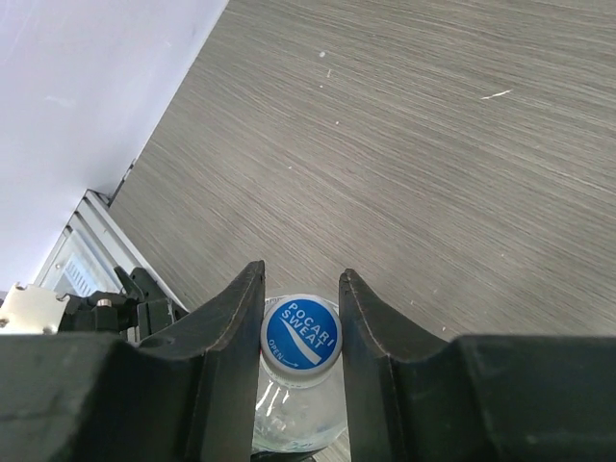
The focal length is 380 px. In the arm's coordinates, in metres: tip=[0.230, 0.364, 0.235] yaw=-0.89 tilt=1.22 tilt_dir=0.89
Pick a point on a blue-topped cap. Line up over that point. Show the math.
Blue-topped cap: at (300, 329)
Spot straight below the gripper: (429, 313)
Offset right in the picture: about 0.009 m (measured parallel to the ground, though from here the point appears left of the landing spot)
Offset up in the picture: about -0.021 m
Picture right, in the arm's axes = (cos(yaw), sin(yaw)) = (cos(-0.89), sin(-0.89)) = (0.629, -0.777)
Picture up, in the arm's axes = (-sin(yaw), cos(yaw)) = (0.777, 0.629)
Move = offset right * picture right + offset up * picture up = 0.009 * (0.629, -0.777) + (-0.021) * (0.777, 0.629) = (-0.011, -0.020) m
Target = tip + move = (0.230, 0.364) + (-0.011, -0.020) = (0.219, 0.344) m
Distance to move = sqrt((-0.011)^2 + (-0.020)^2) = 0.023 m
Lined up to begin with (within 0.02 m)? 0.023 >= 0.02, so no
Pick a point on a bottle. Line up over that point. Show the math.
Bottle: at (300, 409)
Spot straight below the gripper: (429, 313)
Offset right in the picture: about -0.010 m
Offset up in the picture: about -0.051 m
Picture right, in the arm's axes = (cos(yaw), sin(yaw)) = (cos(-0.89), sin(-0.89)) = (0.629, -0.777)
Picture up, in the arm's axes = (-sin(yaw), cos(yaw)) = (0.777, 0.629)
Move = offset right * picture right + offset up * picture up = -0.010 * (0.629, -0.777) + (-0.051) * (0.777, 0.629) = (-0.046, -0.024) m
Target = tip + move = (0.230, 0.364) + (-0.046, -0.024) = (0.184, 0.340) m
Distance to move = sqrt((-0.046)^2 + (-0.024)^2) = 0.052 m
Lined up to begin with (within 0.02 m)? 0.052 >= 0.02, so no
